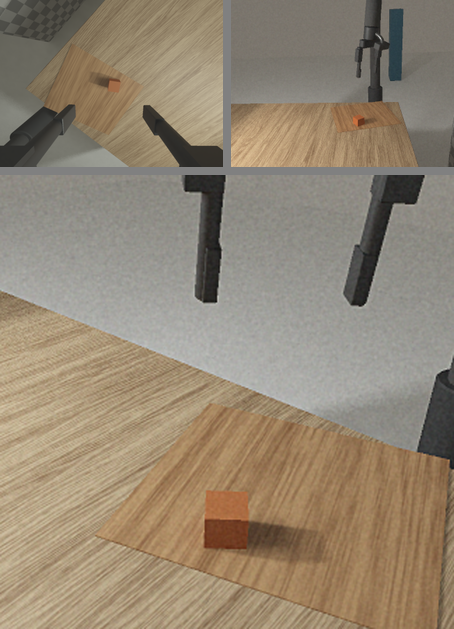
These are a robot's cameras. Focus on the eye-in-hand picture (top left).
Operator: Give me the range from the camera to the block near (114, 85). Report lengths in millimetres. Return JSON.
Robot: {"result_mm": 333}
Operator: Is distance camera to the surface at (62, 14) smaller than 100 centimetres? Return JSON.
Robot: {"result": true}
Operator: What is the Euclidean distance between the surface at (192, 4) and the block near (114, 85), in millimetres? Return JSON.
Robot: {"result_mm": 347}
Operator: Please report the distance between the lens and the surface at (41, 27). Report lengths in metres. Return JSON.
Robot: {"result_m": 0.663}
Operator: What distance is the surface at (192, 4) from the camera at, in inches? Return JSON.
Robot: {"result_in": 12.0}
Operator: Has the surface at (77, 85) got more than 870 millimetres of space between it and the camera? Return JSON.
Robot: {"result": false}
